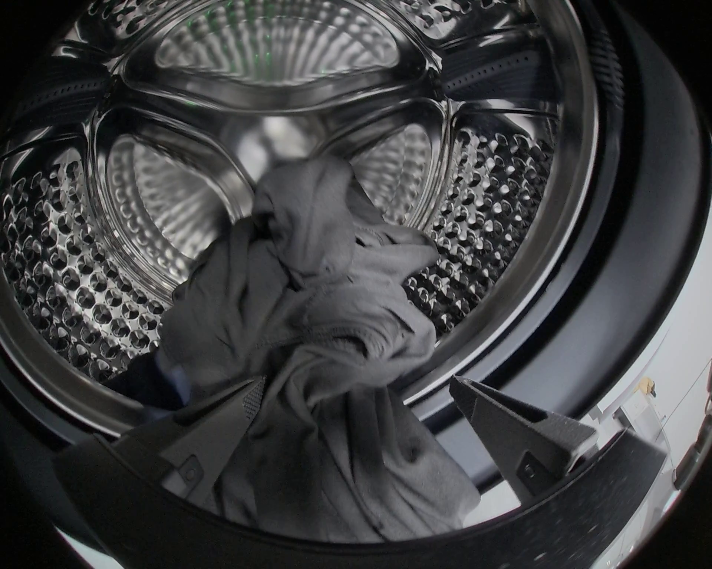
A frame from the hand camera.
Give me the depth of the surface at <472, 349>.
~12.0 centimeters.
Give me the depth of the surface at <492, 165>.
~16.9 centimeters.
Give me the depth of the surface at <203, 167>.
~15.4 centimeters.
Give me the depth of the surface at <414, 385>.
~13.0 centimeters.
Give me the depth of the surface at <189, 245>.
~20.6 centimeters.
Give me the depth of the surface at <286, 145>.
~16.3 centimeters.
